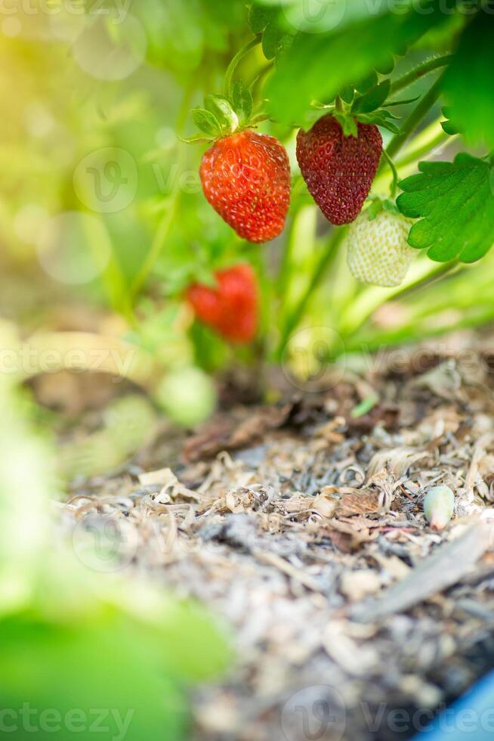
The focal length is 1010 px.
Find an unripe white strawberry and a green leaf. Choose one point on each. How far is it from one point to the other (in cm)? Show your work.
Unripe white strawberry: pixel (379, 249), depth ~ 33.4 cm
Green leaf: pixel (338, 60), depth ~ 26.5 cm
Difference across the image ~ 4.5 cm
Depth difference = 33.4 - 26.5 = 6.9 cm
Total distance = sqrt(difference across the image**2 + depth difference**2) = sqrt(4.5**2 + 6.9**2) = 8.2 cm
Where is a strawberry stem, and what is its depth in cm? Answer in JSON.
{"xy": [311, 287], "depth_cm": 41.6}
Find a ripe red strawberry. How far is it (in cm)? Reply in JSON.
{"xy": [248, 184], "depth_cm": 31.9}
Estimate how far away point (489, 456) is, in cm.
34.9
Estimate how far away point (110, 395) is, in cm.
47.8
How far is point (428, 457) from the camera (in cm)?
35.2
